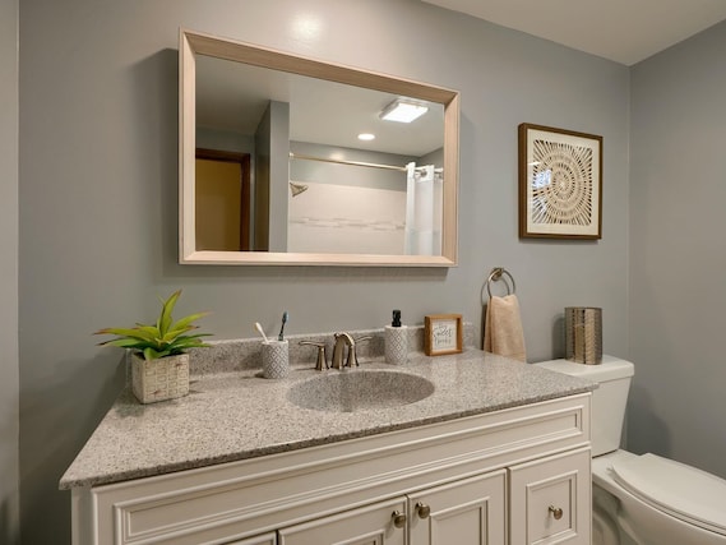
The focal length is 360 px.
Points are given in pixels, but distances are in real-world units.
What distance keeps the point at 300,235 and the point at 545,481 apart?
100 centimetres

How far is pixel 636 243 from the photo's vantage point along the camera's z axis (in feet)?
6.08

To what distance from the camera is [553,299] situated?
5.54 feet

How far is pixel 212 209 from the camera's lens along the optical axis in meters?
1.12

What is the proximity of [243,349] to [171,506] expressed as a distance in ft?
1.73

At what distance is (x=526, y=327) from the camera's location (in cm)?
162

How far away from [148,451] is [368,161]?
1.07 metres

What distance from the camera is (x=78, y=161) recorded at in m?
1.00

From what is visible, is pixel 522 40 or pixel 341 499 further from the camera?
pixel 522 40

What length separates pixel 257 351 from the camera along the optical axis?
1147 millimetres

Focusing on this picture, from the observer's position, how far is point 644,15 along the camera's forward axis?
1.51m

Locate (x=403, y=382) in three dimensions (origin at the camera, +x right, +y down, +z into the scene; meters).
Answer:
(0.13, 0.35, 1.15)

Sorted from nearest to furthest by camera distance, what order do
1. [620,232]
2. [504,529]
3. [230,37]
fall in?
[504,529] < [230,37] < [620,232]

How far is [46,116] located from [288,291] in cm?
81

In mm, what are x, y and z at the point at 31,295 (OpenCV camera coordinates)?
(-881, 61, 957)

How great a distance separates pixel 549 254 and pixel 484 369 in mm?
785

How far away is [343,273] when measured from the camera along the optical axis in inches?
51.3

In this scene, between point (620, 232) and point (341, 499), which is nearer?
point (341, 499)

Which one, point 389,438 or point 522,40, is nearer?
point 389,438

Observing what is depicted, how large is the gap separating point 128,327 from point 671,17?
92.4 inches

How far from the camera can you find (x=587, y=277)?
1779 mm

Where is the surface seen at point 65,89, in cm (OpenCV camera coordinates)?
(-81, -50, 98)

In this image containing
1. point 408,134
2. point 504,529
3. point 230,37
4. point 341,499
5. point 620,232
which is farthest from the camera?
point 620,232
